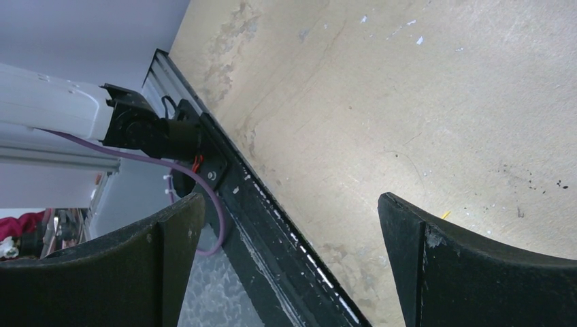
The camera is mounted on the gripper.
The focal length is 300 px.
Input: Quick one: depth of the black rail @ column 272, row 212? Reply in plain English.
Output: About 37 cm from the camera.
